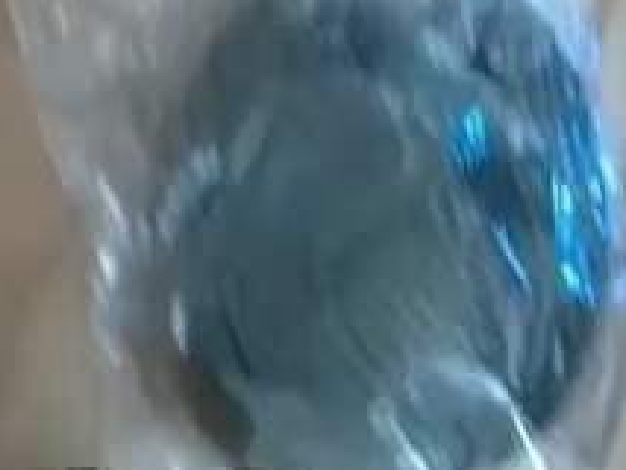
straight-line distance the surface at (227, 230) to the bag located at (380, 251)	0.03 m
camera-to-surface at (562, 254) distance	0.17 m
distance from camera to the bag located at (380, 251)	0.14 m
